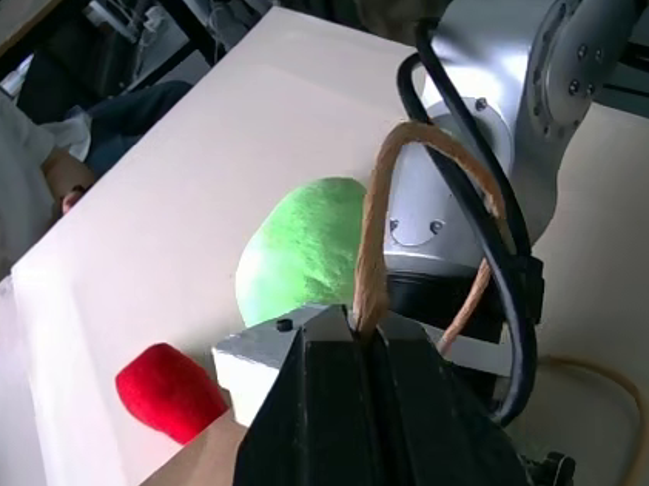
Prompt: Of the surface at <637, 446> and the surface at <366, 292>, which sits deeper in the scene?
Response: the surface at <637, 446>

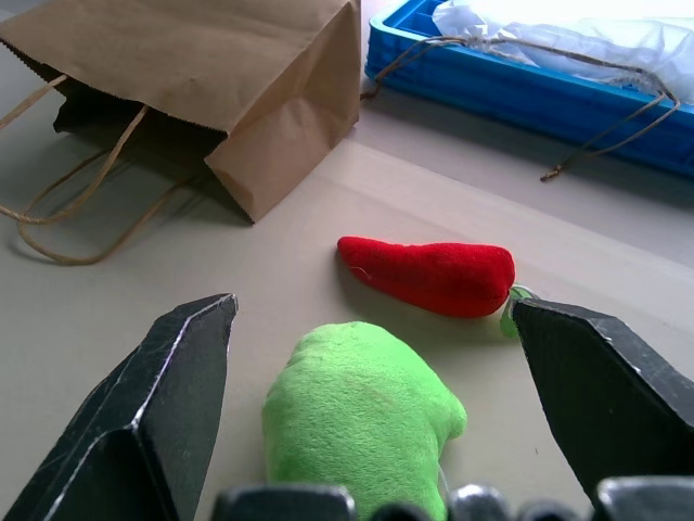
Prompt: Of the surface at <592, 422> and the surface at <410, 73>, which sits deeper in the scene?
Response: the surface at <410, 73>

